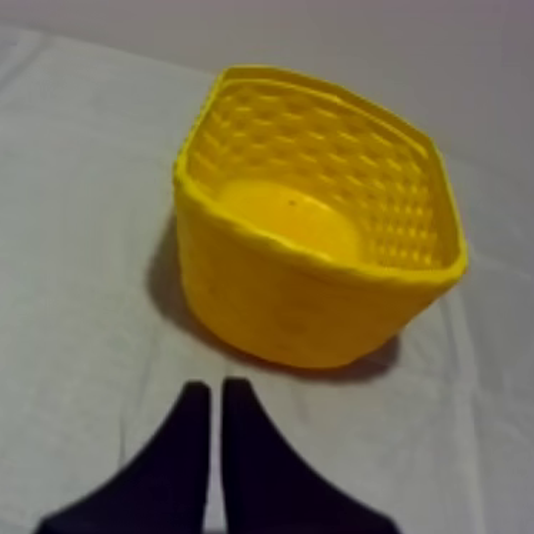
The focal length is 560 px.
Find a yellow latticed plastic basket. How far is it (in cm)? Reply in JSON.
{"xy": [320, 232], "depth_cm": 45.9}
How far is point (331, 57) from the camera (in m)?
0.599
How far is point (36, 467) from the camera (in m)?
0.257
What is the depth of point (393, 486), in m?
0.307
